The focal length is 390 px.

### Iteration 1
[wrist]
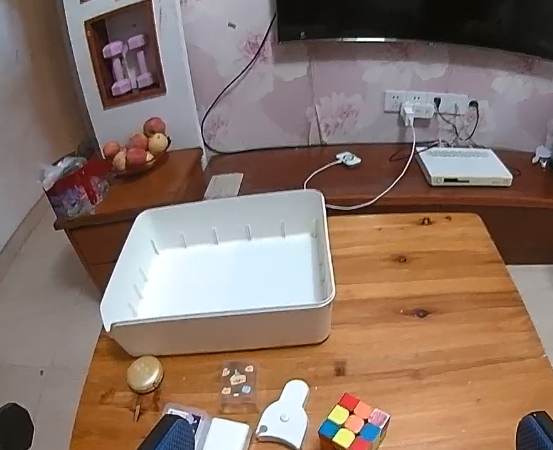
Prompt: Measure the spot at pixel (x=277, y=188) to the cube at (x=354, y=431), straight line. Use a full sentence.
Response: The straight-line distance between the spot at pixel (x=277, y=188) and the cube at (x=354, y=431) is 104.9 centimetres.

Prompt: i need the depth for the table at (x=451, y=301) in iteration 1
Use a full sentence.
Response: Along the camera's viewing axis, the table at (x=451, y=301) in iteration 1 is 49.8 centimetres out.

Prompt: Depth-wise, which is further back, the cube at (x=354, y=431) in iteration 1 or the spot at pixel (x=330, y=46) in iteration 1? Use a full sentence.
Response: Depth comparison of the cube at (x=354, y=431) in iteration 1 and the spot at pixel (x=330, y=46) in iteration 1: the farther is the spot at pixel (x=330, y=46) in iteration 1.


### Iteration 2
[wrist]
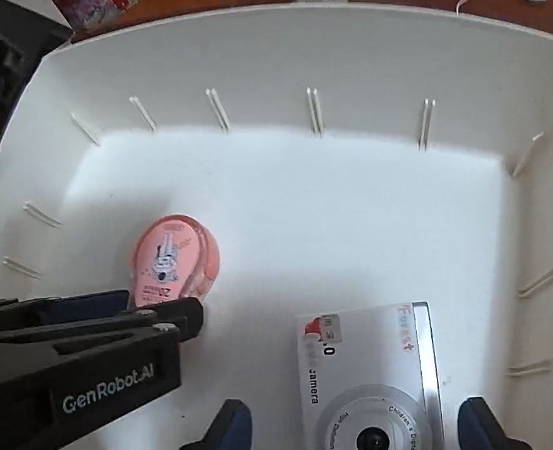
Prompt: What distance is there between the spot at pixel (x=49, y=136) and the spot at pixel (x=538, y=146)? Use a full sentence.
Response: distance from the spot at pixel (x=49, y=136) to the spot at pixel (x=538, y=146) is roughly 28.6 centimetres


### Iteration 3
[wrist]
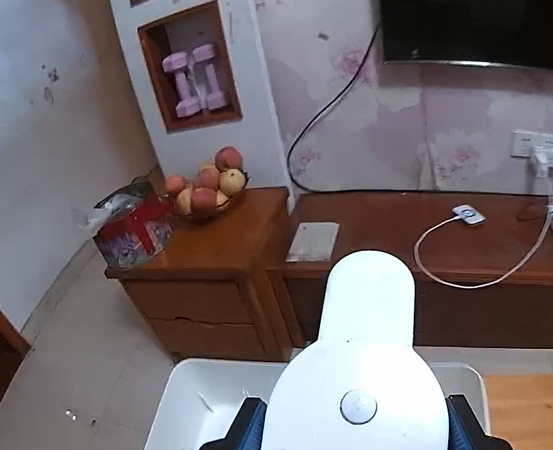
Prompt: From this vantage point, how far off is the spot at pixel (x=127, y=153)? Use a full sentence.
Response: The distance from the camera to the spot at pixel (x=127, y=153) is 245.8 centimetres.

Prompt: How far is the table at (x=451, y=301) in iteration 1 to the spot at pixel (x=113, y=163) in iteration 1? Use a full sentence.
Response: The direct distance between the table at (x=451, y=301) in iteration 1 and the spot at pixel (x=113, y=163) in iteration 1 works out to 118.7 centimetres.

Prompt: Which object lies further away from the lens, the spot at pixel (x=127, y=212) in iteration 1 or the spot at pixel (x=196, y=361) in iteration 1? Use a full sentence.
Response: Between the spot at pixel (x=127, y=212) in iteration 1 and the spot at pixel (x=196, y=361) in iteration 1, the one lying at greater depth is the spot at pixel (x=127, y=212) in iteration 1.

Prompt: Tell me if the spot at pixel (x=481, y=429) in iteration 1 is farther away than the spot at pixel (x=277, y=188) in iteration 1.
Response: no

